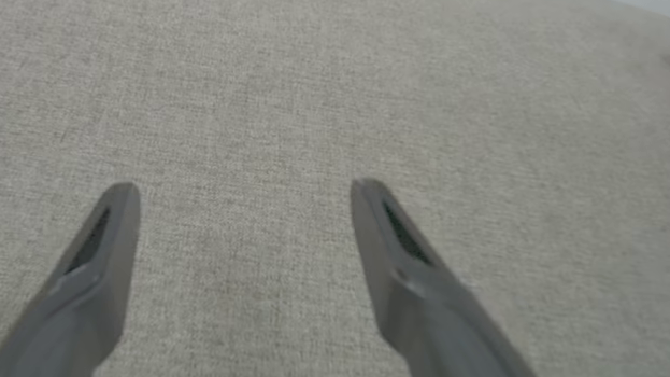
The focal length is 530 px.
<question>Depth to point [503, 203], please. Tell me briefly.</question>
<answer>About 8.7 inches from the camera.</answer>
<question>So is point [1, 237] further from the camera than 8.7 inches, would you say? (yes/no)</question>
<answer>no</answer>
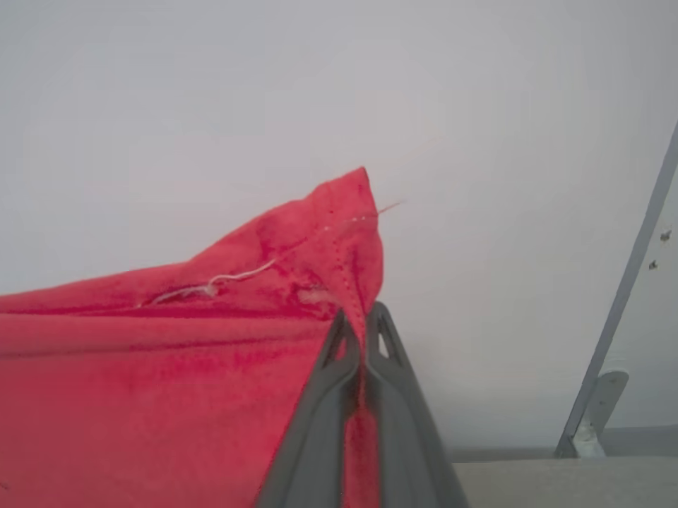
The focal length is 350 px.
<question>Depth to point [553, 42], please. Tell me briefly.</question>
<answer>About 9.3 inches from the camera.</answer>
<question>So is point [599, 99] further from the camera than 20 inches, would you say? (yes/no)</question>
<answer>no</answer>
